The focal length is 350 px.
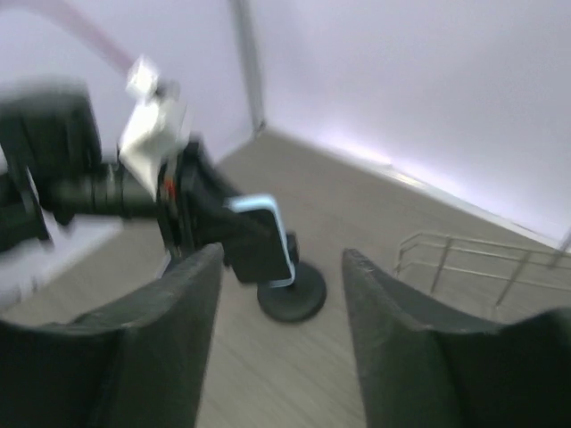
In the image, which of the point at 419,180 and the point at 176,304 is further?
the point at 419,180

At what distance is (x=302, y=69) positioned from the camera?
2.655ft

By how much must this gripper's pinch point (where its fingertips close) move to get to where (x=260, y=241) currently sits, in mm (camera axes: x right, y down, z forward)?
(-25, 11, 216)

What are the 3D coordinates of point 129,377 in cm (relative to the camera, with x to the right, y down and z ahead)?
(-2.9, 3.0, 6.4)

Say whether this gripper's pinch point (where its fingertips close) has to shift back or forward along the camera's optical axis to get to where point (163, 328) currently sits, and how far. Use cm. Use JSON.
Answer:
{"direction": "back", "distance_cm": 6.9}

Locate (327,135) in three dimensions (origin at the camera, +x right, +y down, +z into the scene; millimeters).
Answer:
(104, -196, 884)

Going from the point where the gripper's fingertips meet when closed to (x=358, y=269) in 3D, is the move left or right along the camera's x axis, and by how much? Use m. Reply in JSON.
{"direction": "right", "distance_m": 0.026}

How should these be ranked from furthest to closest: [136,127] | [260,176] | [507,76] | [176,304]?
[260,176] > [507,76] > [136,127] > [176,304]

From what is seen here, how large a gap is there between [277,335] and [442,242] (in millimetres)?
326

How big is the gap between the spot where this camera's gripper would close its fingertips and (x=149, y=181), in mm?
171

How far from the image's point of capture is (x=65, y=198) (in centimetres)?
28.9

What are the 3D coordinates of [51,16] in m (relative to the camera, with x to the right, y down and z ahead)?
(-0.363, -0.304, 0.533)

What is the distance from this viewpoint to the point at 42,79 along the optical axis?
22.04 inches

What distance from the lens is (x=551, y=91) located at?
501mm

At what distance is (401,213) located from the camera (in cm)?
66.4

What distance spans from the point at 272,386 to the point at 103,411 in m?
0.454

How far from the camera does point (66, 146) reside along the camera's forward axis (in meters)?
0.271

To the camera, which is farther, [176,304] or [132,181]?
[132,181]

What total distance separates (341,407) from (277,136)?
63.1cm

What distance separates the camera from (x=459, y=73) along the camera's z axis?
1.884 ft

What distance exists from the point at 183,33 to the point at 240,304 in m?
0.544

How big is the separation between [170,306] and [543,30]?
600 mm

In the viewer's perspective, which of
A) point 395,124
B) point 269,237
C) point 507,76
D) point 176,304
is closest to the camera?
point 176,304

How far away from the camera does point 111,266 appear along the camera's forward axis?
639 millimetres

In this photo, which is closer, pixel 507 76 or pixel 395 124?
pixel 507 76

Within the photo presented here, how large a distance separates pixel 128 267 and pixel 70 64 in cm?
36.1

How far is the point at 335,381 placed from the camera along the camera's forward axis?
46.6 cm
